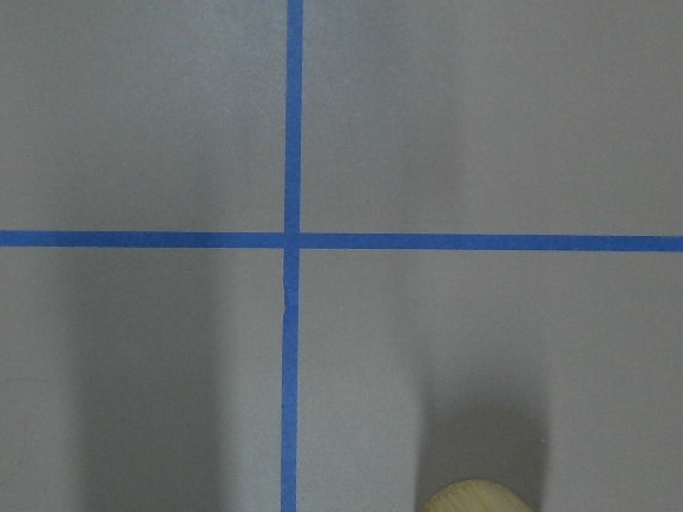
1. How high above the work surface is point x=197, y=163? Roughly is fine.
0 centimeters.
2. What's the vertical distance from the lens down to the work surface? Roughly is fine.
35 centimeters.
